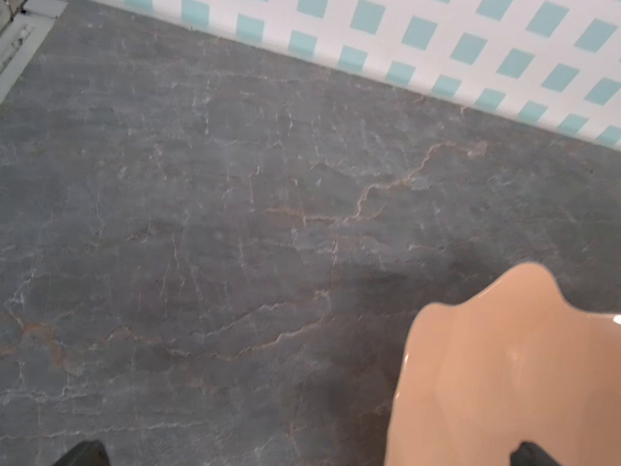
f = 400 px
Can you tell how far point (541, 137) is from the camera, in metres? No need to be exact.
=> 0.47 metres
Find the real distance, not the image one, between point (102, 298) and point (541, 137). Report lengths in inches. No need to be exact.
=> 19 inches
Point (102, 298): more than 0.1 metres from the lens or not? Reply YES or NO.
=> YES
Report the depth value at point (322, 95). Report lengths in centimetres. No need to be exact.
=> 40 centimetres
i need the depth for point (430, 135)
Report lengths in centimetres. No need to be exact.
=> 42 centimetres
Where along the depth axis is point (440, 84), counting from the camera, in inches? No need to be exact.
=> 19 inches
